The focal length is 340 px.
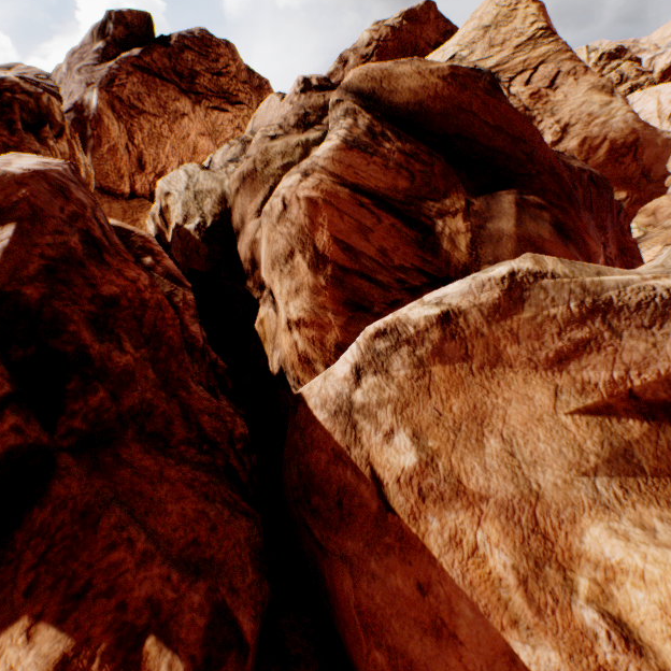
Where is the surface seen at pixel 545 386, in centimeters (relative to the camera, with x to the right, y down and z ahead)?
(236, 58, 385)

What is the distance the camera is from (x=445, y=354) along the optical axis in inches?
165

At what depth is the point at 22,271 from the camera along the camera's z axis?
10.4ft

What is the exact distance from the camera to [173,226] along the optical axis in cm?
1172

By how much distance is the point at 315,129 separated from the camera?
11.2 m

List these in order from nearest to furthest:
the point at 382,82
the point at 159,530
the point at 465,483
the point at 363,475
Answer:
the point at 159,530 < the point at 465,483 < the point at 363,475 < the point at 382,82

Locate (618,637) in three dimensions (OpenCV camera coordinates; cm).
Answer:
(253, 269, 305)

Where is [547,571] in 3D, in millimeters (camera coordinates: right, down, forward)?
(2068, 2300, 3334)

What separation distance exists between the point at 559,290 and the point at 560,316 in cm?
28

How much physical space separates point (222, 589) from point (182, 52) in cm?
3760

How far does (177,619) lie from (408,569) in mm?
2364

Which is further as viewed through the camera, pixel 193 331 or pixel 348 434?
pixel 193 331

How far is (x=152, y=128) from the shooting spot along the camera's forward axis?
25824mm

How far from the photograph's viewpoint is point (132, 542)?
2.78 metres

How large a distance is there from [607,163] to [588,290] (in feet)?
111

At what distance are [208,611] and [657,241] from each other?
28191 mm

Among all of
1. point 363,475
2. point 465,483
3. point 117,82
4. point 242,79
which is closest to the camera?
point 465,483

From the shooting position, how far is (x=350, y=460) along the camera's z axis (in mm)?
4134

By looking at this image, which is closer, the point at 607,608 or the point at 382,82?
the point at 607,608

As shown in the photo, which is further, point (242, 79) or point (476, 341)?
point (242, 79)

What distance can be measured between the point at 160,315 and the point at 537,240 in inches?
306

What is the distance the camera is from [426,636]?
3614mm

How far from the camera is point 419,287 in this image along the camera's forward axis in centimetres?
722
